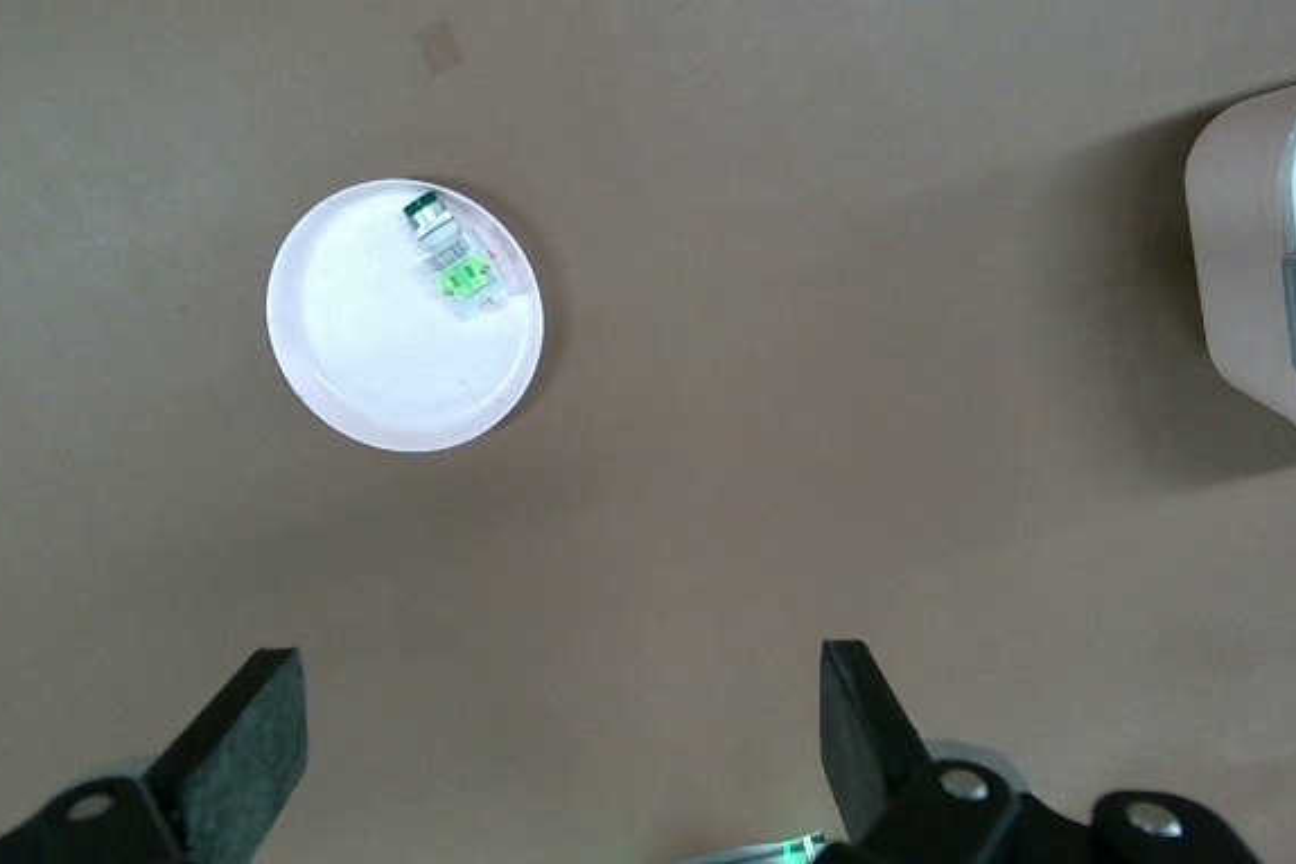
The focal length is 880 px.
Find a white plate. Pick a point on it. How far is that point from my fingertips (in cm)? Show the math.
Where the fingertips would meet: pixel (568, 662), depth ≈ 16.4 cm
White plate: pixel (403, 373), depth ≈ 60.5 cm
Ahead = object depth − fingertip depth = 60.5 − 16.4 = 44.1 cm
Right of the fingertips ≈ -14.2 cm
Down from the fingertips ≈ -3.4 cm
Straight-line distance = √(ahead² + right² + down²) = √(44.1² + (-14.2)² + (-3.4)²) = 46.5 cm
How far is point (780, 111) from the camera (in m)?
0.56
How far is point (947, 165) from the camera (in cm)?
56.5
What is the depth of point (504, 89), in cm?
56.3
